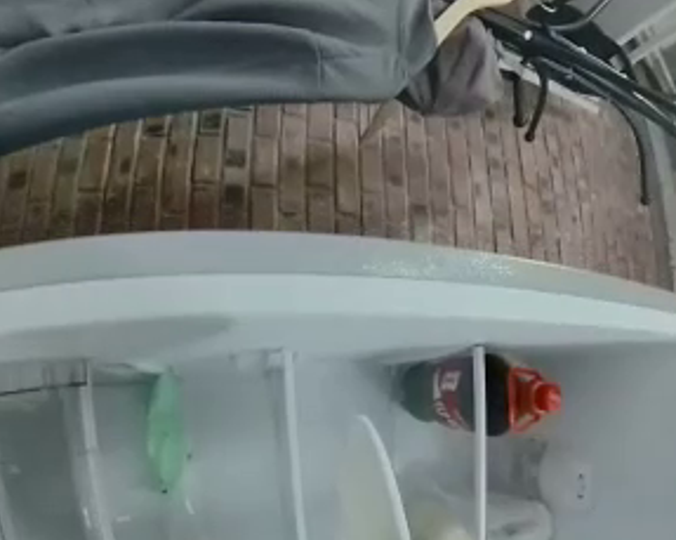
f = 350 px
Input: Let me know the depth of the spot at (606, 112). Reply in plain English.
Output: Somewhere near 1226mm.
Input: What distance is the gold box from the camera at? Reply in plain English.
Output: I'd need a view that shows the gold box, and this one doesn't.
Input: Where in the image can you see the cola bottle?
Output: (462, 394)
